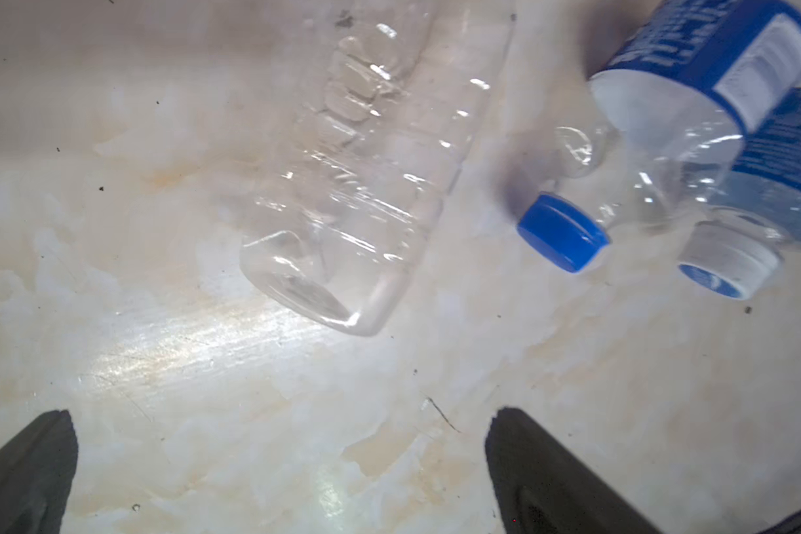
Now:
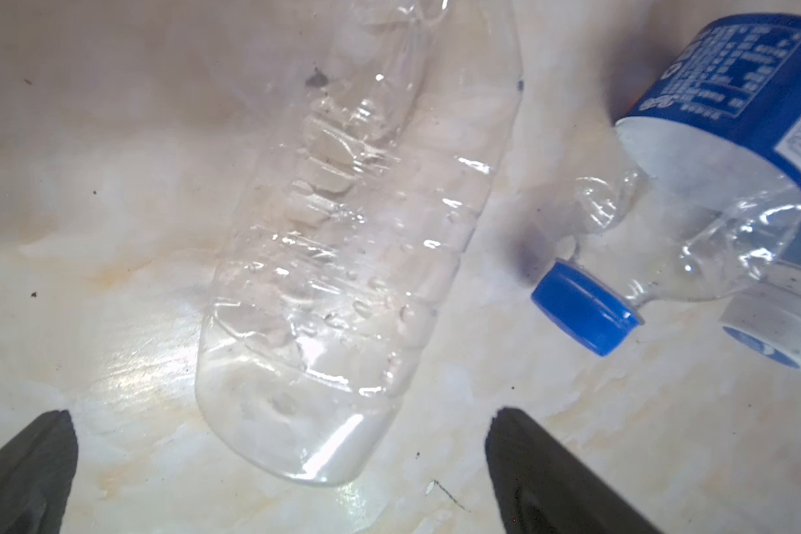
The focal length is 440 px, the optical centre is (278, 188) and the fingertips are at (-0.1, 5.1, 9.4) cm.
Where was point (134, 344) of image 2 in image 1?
[181, 242]
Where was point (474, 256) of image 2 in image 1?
[467, 190]
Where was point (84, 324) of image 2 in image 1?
[140, 220]
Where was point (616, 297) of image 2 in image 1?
[589, 219]
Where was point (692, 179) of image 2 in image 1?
[651, 125]
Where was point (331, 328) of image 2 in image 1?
[348, 241]
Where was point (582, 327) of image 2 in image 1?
[560, 245]
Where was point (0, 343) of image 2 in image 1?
[69, 230]
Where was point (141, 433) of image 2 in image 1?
[181, 324]
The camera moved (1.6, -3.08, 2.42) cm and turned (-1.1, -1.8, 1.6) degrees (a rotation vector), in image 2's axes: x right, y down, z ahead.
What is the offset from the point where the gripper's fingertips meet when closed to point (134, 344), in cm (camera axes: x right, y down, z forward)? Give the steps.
Match in image 1: (181, 242)
Lens distortion: small
Corrected for the turn = (181, 242) rotated by (1.1, 1.8, -1.6) degrees = (197, 236)
Parallax in y = 236 - 344 = -108 px
Pixels from centre = 236 - 188 = 48 px
Depth = (focal length × move down - pixels from centre × move ahead) / parallax = (440 × (-3.08) - 48 × 2.42) / (-108) = (-1355.2 - 116.16) / (-108) = -1471.36 / (-108) = 13.6 cm
Right of the camera ≈ -4.5 cm
Down from the camera ≈ 4.6 cm
Offset = (right, down, depth) - fingertips = (-4.5, 4.6, 13.6) - (-0.1, 5.1, 9.4) = (-4.4, -0.5, 4.2) cm
Between the fingers? no
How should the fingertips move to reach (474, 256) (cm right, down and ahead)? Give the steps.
Match in image 1: (467, 190)
Lens distortion: small
Corrected for the turn = (467, 190) rotated by (1.1, 1.8, -1.6) degrees = (484, 176)
Parallax in y = 176 - 256 = -80 px
Pixels from centre = 176 - 188 = -12 px
Depth = (focal length × move down - pixels from centre × move ahead) / parallax = (440 × (-3.08) - (-12) × 2.42) / (-80) = (-1355.2 - (-29.04)) / (-80) = -1326.16 / (-80) = 16.6 cm
Right of the camera ≈ 7.4 cm
Down from the camera ≈ 2.4 cm
Offset = (right, down, depth) - fingertips = (7.4, 2.4, 16.6) - (-0.1, 5.1, 9.4) = (7.5, -2.7, 7.2) cm
Between the fingers? no
